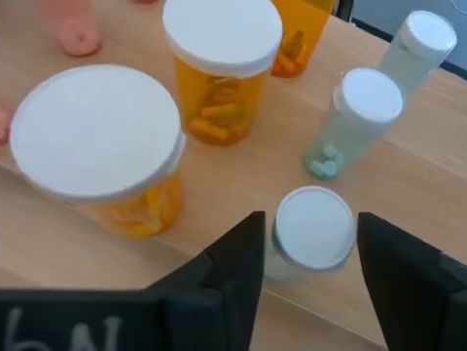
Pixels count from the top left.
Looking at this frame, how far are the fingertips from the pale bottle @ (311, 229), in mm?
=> 6mm
